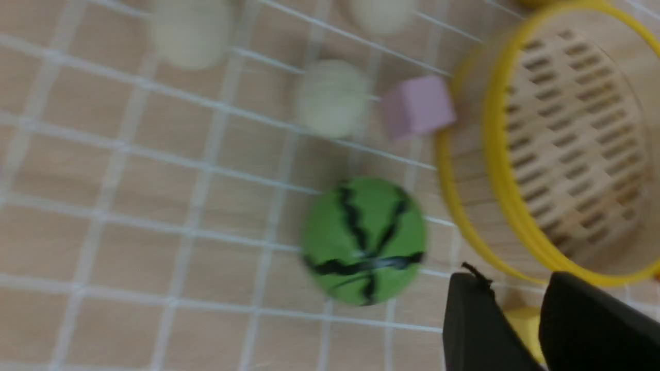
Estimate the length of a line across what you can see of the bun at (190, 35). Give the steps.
True size ≈ 4.7 cm
Opposite edges: (150, 35), (230, 35)
Size in pixels = 230 − 150 = 80 px
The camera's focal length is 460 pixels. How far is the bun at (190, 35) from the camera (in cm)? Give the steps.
Depth = focal length × true size / size in pixels = 460 × 4.7 / 80 = 27.0 cm
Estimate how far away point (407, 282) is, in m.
0.257
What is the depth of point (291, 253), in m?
0.298
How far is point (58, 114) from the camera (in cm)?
25.6
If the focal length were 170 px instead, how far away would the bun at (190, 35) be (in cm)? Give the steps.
Depth = focal length × true size / size in pixels = 170 × 4.7 / 80 = 10.0 cm
